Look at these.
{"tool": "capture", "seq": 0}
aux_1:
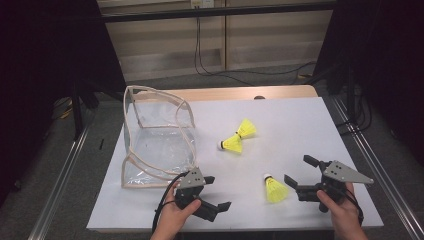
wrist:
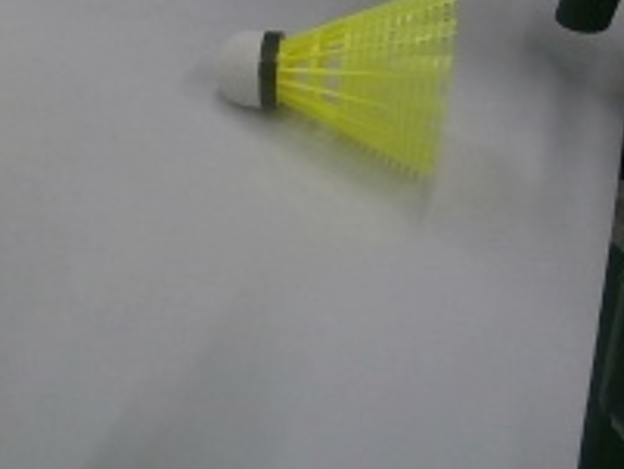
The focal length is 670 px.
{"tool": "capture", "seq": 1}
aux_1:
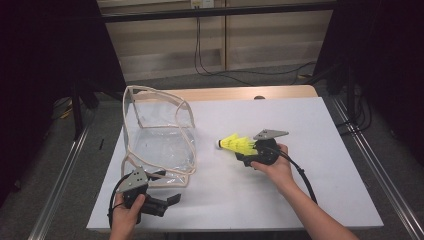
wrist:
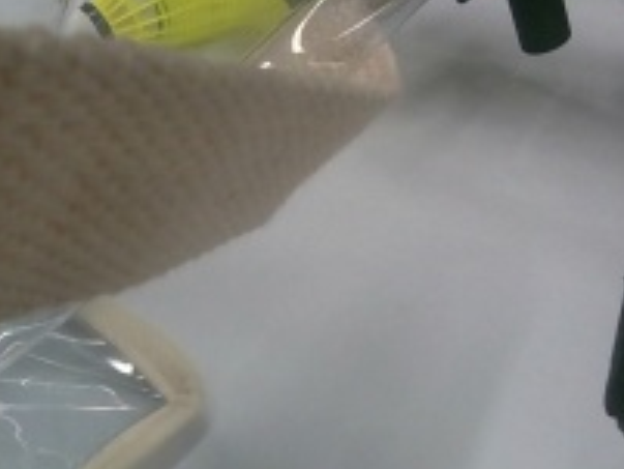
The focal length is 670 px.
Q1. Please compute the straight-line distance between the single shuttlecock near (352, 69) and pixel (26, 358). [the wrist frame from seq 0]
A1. 135 mm.

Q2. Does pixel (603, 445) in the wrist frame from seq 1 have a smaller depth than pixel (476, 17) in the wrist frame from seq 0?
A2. Yes.

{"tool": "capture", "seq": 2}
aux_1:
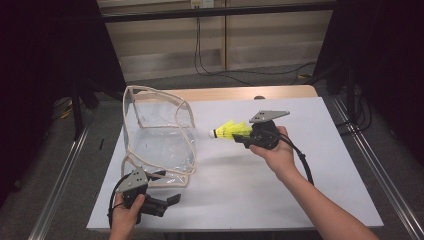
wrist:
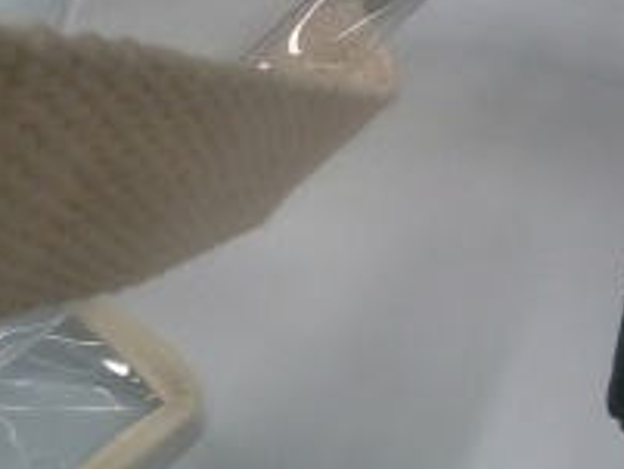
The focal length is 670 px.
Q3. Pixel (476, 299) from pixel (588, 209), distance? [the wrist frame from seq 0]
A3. 80 mm.

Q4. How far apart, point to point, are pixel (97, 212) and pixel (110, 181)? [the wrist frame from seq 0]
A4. 14 mm.

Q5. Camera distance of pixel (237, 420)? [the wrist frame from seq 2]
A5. 170 mm.

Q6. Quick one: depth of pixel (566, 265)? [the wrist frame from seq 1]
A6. 251 mm.

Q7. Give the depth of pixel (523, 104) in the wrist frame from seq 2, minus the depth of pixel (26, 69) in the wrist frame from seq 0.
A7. 124 mm.

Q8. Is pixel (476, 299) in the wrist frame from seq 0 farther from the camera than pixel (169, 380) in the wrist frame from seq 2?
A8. Yes.

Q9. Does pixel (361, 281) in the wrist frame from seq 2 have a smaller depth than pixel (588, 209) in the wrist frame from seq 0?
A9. Yes.

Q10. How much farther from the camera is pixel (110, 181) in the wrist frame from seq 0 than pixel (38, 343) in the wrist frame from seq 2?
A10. 35 mm.

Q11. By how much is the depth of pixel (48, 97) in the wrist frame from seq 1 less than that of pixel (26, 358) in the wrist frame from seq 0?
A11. 115 mm.

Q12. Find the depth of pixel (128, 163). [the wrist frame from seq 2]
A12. 50 mm.

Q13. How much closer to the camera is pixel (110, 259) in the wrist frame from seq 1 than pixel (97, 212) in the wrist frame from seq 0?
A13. 130 mm.

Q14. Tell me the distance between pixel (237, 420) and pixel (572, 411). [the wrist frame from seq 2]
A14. 98 mm.

